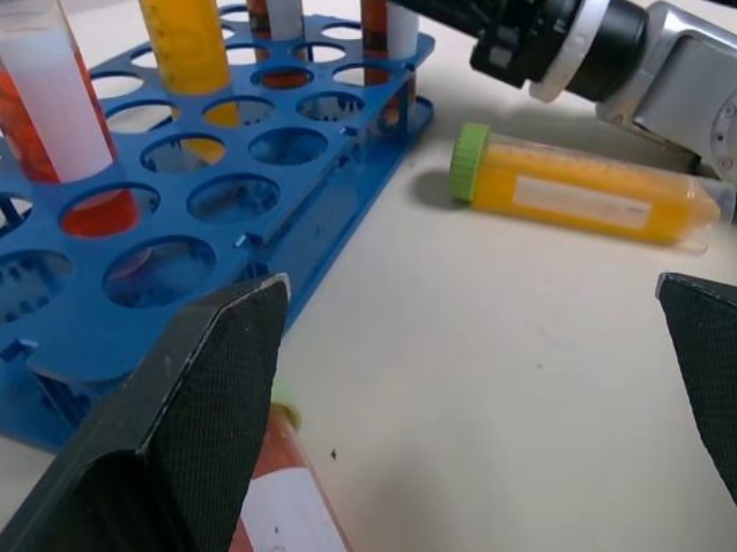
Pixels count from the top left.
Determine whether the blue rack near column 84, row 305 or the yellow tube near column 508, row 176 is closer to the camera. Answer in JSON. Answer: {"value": "blue rack"}
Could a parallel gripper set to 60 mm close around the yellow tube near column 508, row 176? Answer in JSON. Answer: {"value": true}
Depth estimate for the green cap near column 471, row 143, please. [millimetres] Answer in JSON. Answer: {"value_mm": 241}
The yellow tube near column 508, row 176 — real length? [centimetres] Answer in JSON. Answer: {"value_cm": 12}
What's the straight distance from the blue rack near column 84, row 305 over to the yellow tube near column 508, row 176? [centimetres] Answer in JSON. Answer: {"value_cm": 17}
